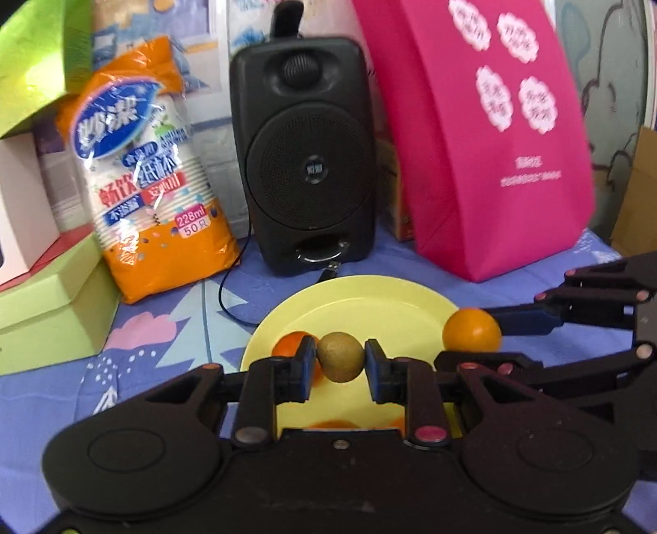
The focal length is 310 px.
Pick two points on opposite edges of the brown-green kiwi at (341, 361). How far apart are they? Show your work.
Physical size ≈ 2.5 cm
Edges: (340, 332), (342, 383)
Size in pixels = sqrt((342 - 340)^2 + (383 - 332)^2) = 51 px
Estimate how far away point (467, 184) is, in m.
0.238
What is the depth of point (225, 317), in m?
0.273
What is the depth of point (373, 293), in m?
0.277
